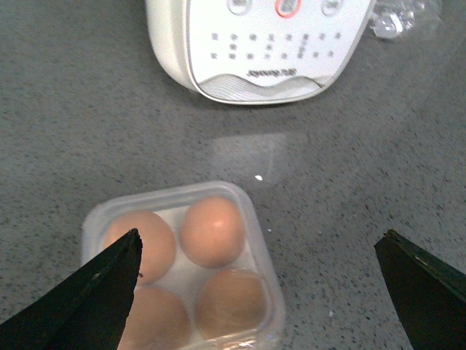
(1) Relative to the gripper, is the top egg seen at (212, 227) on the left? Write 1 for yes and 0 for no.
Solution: 1
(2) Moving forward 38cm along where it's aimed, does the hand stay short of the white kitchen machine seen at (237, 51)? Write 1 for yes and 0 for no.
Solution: 0
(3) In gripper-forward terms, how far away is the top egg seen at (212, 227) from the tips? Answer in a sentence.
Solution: Moving straight along its axis, the tool tip reaches the level of the top egg seen at (212, 227) after 5.3cm.
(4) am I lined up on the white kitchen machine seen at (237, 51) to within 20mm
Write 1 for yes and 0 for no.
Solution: 0
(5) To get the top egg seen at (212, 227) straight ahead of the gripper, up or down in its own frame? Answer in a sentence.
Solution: In the gripper's own frame, the vertical direction toward the top egg seen at (212, 227) is down.
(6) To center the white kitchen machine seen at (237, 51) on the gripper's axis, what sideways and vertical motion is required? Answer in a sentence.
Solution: The sideways and vertical offset from the gripper's axis to the white kitchen machine seen at (237, 51) is 0.5cm left and 4.2cm up.
